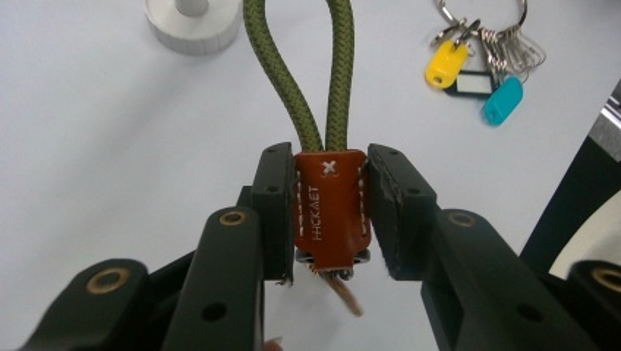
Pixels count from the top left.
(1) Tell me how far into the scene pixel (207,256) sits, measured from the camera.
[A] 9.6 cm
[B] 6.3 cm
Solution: [B]
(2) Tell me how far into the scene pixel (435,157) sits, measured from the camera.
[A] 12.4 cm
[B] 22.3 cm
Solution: [B]
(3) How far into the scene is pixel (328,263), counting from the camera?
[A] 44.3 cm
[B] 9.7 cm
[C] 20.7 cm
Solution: [B]
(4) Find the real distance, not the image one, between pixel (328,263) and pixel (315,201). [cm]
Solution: 2.0 cm
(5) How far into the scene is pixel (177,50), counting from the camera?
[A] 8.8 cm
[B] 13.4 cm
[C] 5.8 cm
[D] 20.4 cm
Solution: [D]
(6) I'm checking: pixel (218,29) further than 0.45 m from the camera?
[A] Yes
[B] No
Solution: [B]
